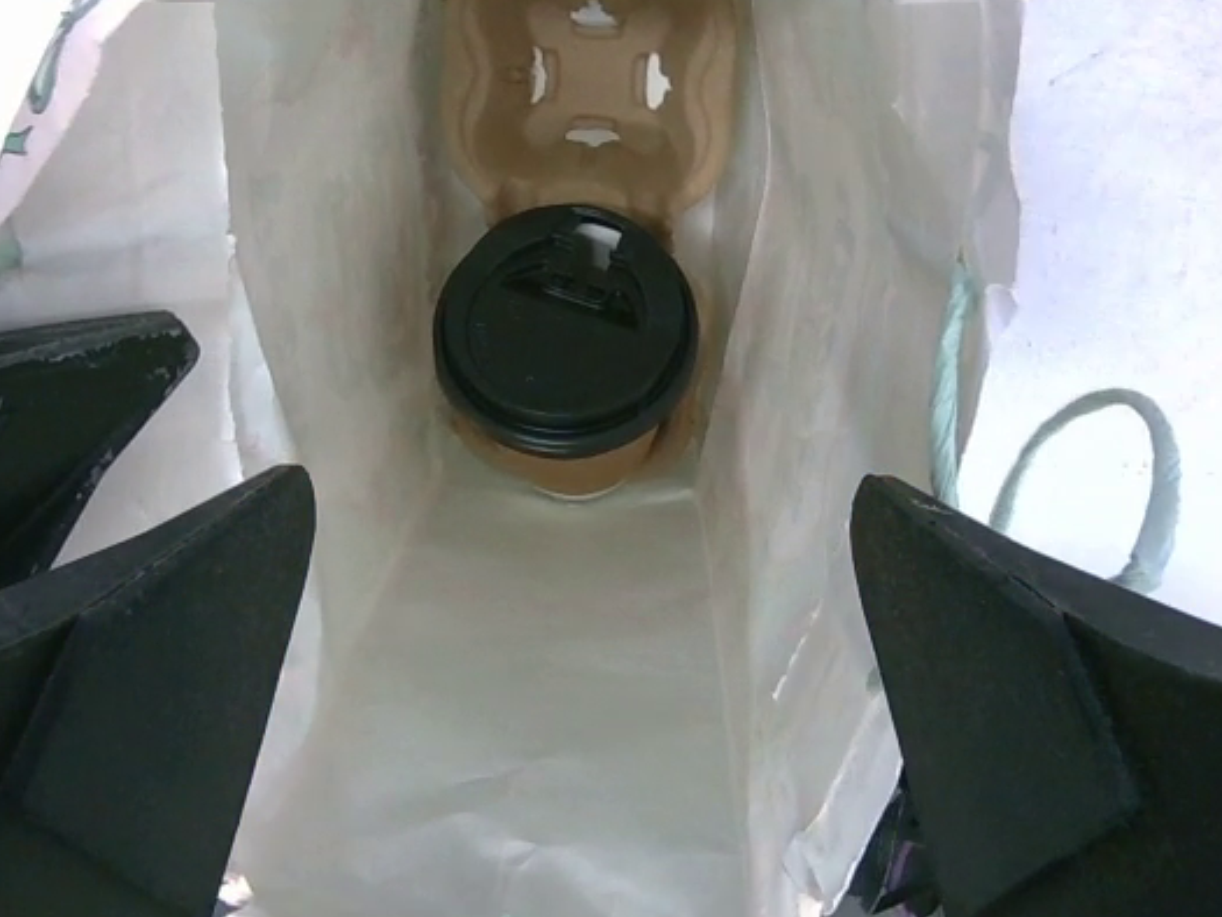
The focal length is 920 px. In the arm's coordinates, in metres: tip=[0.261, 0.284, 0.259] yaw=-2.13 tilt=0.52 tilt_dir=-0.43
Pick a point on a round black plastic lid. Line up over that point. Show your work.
Round black plastic lid: at (566, 317)
Spot straight below the gripper: (622, 253)
Offset right in the picture ≈ -0.017 m
Offset up in the picture ≈ -0.019 m
Picture right, in the arm's axes = (cos(yaw), sin(yaw)) = (cos(-2.13), sin(-2.13)) = (-0.531, -0.848)
Picture up, in the arm's axes = (-sin(yaw), cos(yaw)) = (0.848, -0.531)
Move = offset right × picture right + offset up × picture up = -0.017 × (-0.531, -0.848) + (-0.019) × (0.848, -0.531) = (-0.007, 0.025) m
Goal = tip + move = (0.261, 0.284) + (-0.007, 0.025) = (0.254, 0.309) m
Distance to move = √((-0.007)² + 0.025²) = 0.026 m
Lined up before moving (within 0.02 m)? 0.026 ≥ 0.02, so no
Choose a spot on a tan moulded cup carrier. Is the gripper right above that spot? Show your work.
Tan moulded cup carrier: at (587, 82)
Spot straight below the gripper: (622, 253)
Offset right in the picture ≈ -0.018 m
Offset up in the picture ≈ 0.050 m
Picture right, in the arm's axes = (cos(yaw), sin(yaw)) = (cos(-2.13), sin(-2.13)) = (-0.531, -0.848)
Picture up, in the arm's axes = (-sin(yaw), cos(yaw)) = (0.848, -0.531)
Move = offset right × picture right + offset up × picture up = -0.018 × (-0.531, -0.848) + 0.050 × (0.848, -0.531) = (0.052, -0.011) m
Goal = tip + move = (0.261, 0.284) + (0.052, -0.011) = (0.313, 0.273) m
Distance to move = √(0.052² + (-0.011)²) = 0.053 m
Lined up (within 0.02 m)? 0.053 ≥ 0.02, so no
